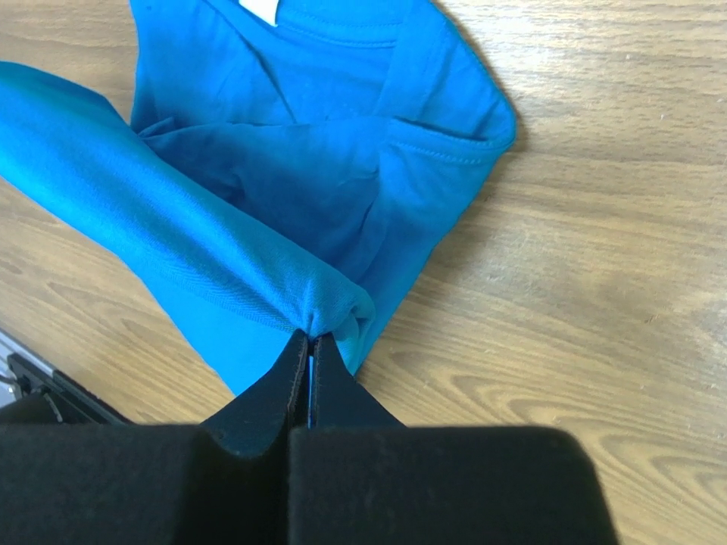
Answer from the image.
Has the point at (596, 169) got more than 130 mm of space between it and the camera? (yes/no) yes
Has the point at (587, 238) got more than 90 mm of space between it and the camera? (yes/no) yes
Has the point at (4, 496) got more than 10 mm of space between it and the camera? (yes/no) yes
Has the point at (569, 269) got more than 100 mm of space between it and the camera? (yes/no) yes
